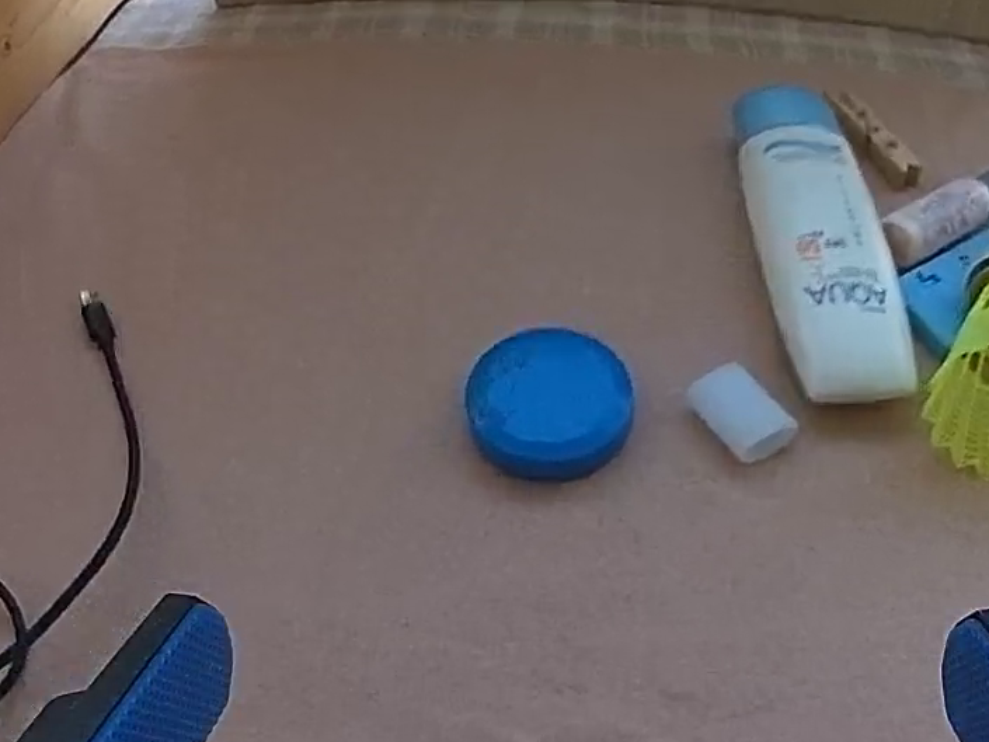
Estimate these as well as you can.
To put the blue disc at the white bottle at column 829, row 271, which way in the frame must it move? Select up or down.
(A) down
(B) up
Answer:
(B) up
I'm curious, is the blue disc narrower than 3.8 cm?
(A) No
(B) Yes
Answer:
(A) No
To bring the blue disc to the white bottle, is the motion to the right or to the left in the image?
(A) left
(B) right
Answer:
(B) right
